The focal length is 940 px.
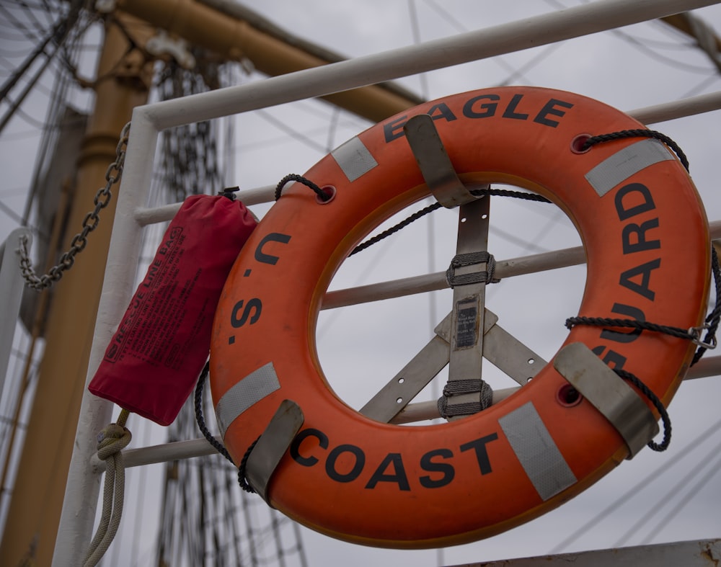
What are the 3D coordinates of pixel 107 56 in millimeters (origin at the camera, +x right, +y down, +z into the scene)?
(-1553, -1395, 5781)

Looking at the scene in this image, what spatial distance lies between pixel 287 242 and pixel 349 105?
442 cm

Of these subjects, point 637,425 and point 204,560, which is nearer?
point 637,425

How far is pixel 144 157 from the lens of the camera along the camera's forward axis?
182 cm

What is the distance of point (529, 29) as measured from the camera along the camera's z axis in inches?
60.8

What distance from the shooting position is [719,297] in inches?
48.5

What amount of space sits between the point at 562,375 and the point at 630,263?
184mm

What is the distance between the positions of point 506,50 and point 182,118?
0.64 metres

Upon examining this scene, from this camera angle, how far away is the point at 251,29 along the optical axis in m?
5.59

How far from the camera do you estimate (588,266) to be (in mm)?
1301

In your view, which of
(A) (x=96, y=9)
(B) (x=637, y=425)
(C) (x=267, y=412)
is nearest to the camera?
(B) (x=637, y=425)

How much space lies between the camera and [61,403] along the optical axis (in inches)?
175

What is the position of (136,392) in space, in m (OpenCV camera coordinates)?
(-0.36, 0.17, 1.50)

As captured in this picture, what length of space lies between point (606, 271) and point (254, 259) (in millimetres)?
561

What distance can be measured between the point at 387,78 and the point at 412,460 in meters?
0.74

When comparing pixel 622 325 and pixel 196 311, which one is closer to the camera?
pixel 622 325

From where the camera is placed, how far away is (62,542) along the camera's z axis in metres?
1.52

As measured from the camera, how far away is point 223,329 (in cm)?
146

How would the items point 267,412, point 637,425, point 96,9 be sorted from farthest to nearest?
1. point 96,9
2. point 267,412
3. point 637,425

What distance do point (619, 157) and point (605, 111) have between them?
104 millimetres

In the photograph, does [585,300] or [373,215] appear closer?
[585,300]

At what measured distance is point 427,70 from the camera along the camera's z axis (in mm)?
1621

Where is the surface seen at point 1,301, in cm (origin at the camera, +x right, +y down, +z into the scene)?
(-72, 4, 189)
